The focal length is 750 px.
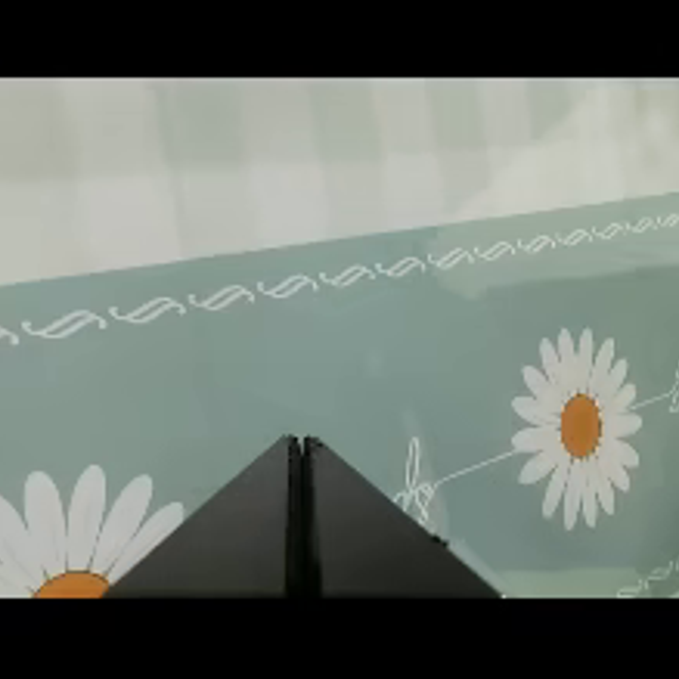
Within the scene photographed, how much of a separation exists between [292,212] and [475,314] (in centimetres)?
12.3

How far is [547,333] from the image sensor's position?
0.440m

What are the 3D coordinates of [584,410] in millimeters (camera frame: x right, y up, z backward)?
(148, -43, -455)

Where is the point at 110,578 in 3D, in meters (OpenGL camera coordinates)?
(-0.091, -0.095, -0.290)

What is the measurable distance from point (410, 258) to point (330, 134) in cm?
7.5

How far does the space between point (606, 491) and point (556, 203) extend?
17.9 centimetres

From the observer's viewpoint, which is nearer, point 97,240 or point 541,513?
point 97,240

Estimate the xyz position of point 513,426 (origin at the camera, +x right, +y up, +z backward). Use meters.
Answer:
(0.097, -0.049, -0.420)

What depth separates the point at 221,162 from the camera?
329 mm

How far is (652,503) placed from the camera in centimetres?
48.8

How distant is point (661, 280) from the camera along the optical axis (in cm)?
50.3

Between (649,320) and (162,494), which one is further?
(649,320)

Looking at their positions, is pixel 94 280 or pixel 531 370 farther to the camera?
pixel 531 370

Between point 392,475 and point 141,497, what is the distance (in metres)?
0.129

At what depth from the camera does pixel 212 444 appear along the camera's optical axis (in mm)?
318

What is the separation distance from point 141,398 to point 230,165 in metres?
0.111

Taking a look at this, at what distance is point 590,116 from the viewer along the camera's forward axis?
46.9 cm

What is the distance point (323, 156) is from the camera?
1.178 feet

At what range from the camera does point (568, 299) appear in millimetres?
452

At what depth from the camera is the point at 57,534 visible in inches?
11.01

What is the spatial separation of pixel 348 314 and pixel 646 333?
0.234 meters
